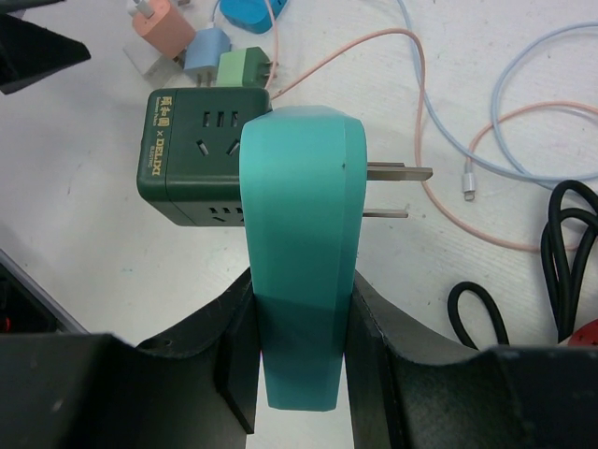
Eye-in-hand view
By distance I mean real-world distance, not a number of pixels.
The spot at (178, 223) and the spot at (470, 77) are 26 cm apart.
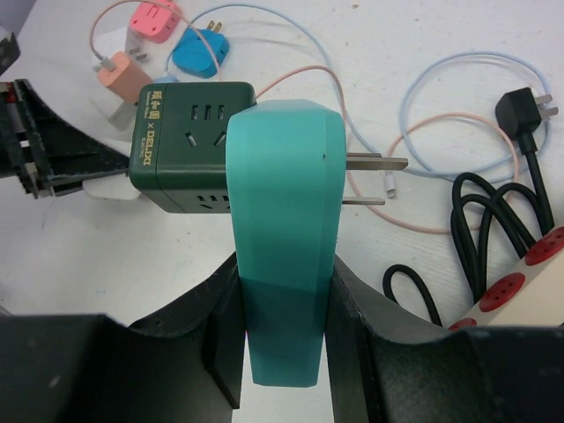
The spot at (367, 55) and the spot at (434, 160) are 14 cm apart.
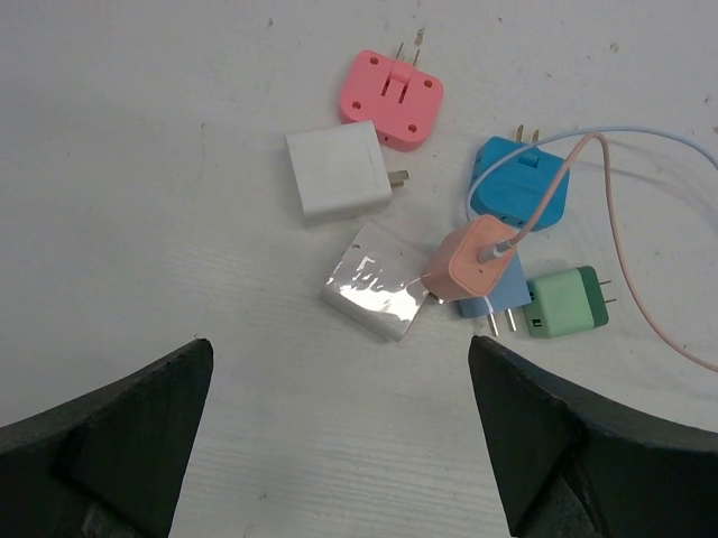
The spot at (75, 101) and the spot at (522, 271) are 30 cm apart.
